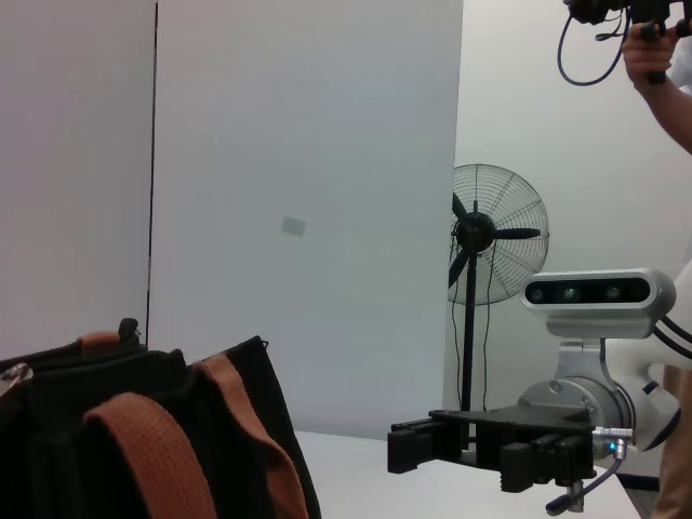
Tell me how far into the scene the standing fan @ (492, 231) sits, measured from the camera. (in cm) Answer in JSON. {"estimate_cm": 234.6}
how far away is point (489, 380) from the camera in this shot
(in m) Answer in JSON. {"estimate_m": 2.524}
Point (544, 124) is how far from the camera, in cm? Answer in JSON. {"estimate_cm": 229.1}
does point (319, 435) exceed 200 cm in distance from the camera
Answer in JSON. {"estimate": false}
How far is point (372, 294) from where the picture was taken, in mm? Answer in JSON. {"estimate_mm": 827}
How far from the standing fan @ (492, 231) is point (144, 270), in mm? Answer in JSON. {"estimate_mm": 1678}
